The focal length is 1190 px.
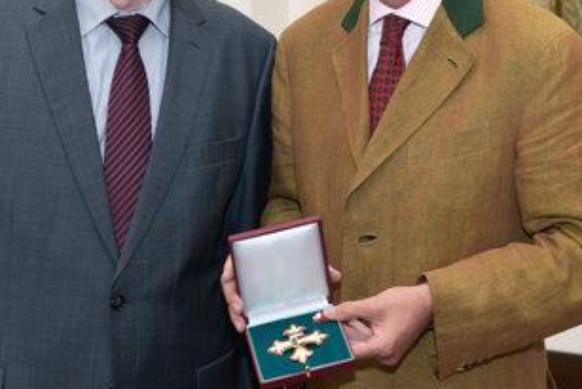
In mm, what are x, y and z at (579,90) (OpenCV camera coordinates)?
(474, -172, 1964)

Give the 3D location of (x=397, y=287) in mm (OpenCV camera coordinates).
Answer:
(173, 151, 1953)

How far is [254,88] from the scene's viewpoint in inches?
89.0

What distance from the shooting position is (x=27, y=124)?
6.62 feet

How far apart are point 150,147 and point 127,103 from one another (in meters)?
0.09

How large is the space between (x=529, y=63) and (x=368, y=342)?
20.8 inches

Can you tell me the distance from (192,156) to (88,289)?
0.97ft

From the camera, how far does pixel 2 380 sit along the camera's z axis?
2016 millimetres

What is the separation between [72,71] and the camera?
80.4 inches

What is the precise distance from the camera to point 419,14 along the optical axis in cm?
208

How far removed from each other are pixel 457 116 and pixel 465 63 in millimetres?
91

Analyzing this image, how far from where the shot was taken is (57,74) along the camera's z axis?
6.68 ft

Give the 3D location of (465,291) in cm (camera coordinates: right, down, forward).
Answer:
(27, 15, 189)

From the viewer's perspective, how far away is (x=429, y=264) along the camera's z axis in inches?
78.5

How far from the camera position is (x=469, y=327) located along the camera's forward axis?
1891 mm

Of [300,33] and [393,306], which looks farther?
[300,33]

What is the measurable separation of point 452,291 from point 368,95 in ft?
1.30

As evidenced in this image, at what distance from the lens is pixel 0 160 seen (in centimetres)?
202

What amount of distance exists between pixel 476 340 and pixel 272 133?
2.03 feet
